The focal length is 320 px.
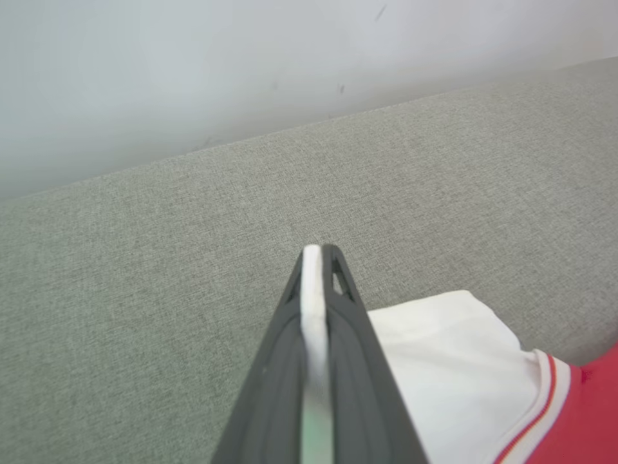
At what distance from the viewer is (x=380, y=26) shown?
334 mm

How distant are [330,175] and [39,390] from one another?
0.186 metres

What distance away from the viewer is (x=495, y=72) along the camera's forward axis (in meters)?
0.479

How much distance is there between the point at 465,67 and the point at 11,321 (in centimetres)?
55.1

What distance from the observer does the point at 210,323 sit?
0.152 m

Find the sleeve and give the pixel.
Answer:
(457, 360)

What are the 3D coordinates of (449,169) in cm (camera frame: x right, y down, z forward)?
(10.3, -4.6, 22.9)

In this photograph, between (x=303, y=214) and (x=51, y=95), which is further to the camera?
(x=51, y=95)

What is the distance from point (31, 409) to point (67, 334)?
0.102ft

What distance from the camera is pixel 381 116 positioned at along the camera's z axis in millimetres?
261

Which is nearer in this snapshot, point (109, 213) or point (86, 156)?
point (109, 213)

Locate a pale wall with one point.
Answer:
[160, 65]

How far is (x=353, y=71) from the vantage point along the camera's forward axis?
0.371 metres

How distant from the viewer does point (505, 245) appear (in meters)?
0.196

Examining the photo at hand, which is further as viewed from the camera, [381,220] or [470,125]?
[470,125]

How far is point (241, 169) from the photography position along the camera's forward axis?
21.2 cm

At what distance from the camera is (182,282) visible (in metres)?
0.162

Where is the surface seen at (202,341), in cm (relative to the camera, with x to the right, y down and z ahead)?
(-4.9, 5.1, 14.8)

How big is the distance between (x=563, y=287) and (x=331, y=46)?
304mm
